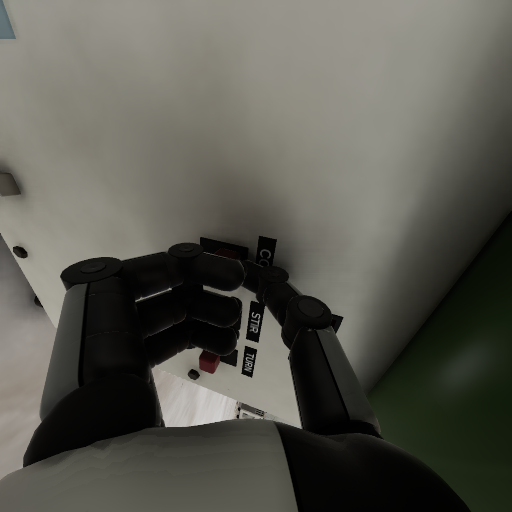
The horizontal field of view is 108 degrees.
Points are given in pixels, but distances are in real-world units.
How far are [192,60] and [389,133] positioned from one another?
10.8 centimetres

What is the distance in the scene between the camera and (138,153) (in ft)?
0.43

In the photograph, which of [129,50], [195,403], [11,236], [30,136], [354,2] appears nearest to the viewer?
[354,2]

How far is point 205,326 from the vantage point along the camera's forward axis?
0.349 feet

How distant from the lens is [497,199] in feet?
0.29

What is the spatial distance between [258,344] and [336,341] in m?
0.12

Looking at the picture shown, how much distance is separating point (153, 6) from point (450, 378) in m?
0.24

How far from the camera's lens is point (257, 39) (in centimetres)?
8.8

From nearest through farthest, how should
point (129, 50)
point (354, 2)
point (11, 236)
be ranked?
1. point (354, 2)
2. point (129, 50)
3. point (11, 236)

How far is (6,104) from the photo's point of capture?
0.14 metres

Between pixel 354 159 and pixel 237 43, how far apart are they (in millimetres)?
81

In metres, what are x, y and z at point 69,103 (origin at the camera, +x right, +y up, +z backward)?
(-0.129, 0.105, -0.128)

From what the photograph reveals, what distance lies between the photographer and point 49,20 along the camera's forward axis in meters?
0.11

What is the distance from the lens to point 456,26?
7.1cm

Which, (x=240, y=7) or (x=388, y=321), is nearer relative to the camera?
(x=240, y=7)

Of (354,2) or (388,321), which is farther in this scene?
(388,321)

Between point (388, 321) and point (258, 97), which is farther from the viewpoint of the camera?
point (388, 321)

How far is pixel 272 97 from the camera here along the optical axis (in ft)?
0.31

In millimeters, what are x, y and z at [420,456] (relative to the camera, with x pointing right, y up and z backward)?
(91, -111, -103)

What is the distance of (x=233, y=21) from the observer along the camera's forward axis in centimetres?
8.8

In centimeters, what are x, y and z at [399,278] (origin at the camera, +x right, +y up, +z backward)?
(9.1, -1.4, -11.8)

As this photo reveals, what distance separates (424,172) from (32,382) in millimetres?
607

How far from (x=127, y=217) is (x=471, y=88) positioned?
218 millimetres
